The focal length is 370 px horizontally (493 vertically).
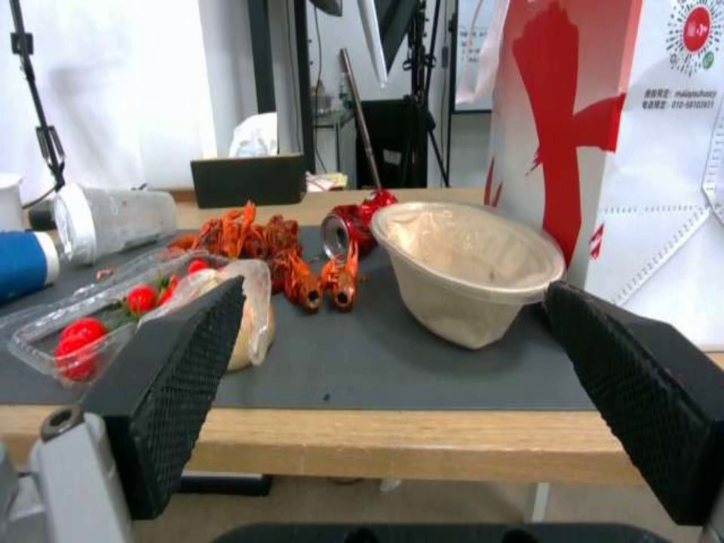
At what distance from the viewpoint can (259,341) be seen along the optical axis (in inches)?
12.35

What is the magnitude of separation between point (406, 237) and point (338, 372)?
0.545 ft

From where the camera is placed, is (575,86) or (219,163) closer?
(575,86)

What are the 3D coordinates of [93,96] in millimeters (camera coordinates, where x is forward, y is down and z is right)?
(849, -313, -643)

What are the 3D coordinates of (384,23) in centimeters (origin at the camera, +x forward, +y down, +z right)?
(126.4, -65.0, 6.2)

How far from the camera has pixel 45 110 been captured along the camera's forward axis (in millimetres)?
863

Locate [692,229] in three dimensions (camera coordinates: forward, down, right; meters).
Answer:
(0.271, -0.024, 0.243)

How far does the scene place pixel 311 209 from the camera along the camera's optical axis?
760 mm

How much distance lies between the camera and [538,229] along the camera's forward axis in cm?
35.4

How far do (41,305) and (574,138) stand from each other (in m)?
0.576

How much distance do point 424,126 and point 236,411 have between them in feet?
6.634

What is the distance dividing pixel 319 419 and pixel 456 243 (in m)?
0.234

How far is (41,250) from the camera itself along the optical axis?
46.1 cm

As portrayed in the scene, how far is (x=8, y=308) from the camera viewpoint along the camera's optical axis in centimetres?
43.0

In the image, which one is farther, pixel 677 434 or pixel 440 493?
pixel 440 493

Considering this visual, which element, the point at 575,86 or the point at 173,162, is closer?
the point at 575,86

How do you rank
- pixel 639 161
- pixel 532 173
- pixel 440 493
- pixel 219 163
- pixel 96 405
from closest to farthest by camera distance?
pixel 96 405 < pixel 639 161 < pixel 532 173 < pixel 219 163 < pixel 440 493

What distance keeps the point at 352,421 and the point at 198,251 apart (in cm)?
30.2

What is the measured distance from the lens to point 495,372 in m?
0.307

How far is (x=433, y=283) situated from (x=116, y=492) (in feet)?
0.842

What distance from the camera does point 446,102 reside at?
2.532 metres

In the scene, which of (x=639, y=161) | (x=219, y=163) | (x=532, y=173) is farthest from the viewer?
(x=219, y=163)

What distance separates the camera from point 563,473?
24.1 centimetres
